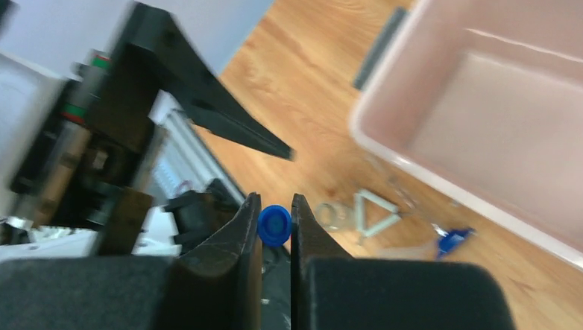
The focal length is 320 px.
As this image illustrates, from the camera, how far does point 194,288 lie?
0.040 m

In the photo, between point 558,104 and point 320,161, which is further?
point 320,161

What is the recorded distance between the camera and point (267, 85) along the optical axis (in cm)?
58.5

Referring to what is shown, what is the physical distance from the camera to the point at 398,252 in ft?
1.432

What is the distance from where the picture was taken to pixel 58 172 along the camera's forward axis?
0.140 m

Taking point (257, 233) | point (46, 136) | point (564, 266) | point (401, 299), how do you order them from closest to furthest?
point (401, 299) < point (257, 233) < point (46, 136) < point (564, 266)

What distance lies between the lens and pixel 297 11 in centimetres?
57.8

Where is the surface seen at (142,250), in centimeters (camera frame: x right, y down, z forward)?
(-19.2, 11.0, 41.3)

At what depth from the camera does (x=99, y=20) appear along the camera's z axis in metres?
0.502

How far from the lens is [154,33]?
147 mm

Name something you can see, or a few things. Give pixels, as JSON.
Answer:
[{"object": "blue-capped clear tube", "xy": [274, 225]}]

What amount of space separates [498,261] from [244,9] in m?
0.611

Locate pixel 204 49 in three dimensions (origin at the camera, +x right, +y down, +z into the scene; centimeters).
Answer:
(-17.8, -23.7, 65.1)

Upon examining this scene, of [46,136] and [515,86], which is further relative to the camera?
[515,86]

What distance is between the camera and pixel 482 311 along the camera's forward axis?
0.031 metres

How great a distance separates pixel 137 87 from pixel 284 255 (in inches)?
5.21

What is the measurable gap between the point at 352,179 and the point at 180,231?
0.256 metres

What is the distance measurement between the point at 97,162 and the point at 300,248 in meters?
0.138
